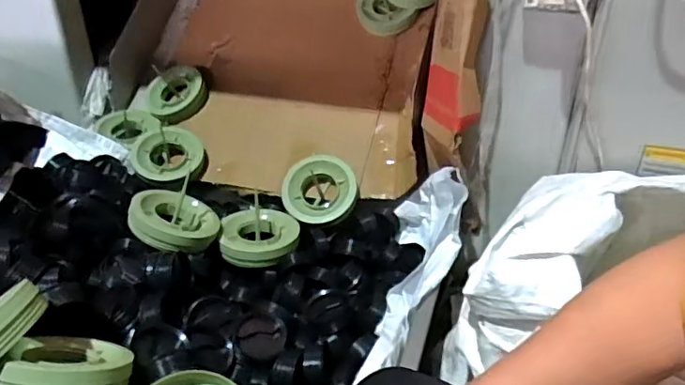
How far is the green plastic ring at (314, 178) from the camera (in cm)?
97.7
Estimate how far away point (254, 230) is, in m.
0.871
